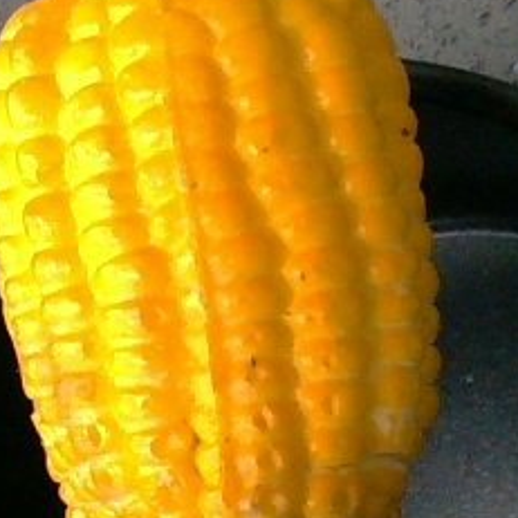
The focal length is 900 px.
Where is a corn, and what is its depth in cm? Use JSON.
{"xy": [207, 229], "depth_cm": 8.5}
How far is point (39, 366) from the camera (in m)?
0.096
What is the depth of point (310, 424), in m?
0.084
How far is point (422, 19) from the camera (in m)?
0.220
